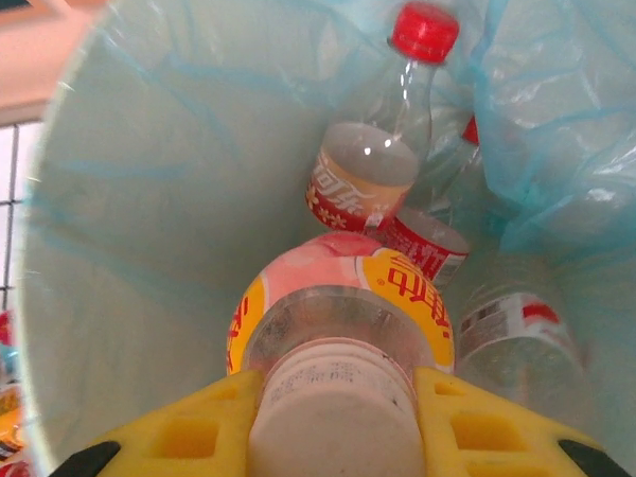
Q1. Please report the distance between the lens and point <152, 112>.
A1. 6.3 inches

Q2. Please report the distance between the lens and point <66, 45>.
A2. 17.6 inches

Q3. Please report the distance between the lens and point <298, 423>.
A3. 2.4 inches

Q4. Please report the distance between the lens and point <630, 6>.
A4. 6.2 inches

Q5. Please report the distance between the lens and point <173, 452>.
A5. 2.5 inches

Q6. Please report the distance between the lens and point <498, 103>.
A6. 8.3 inches

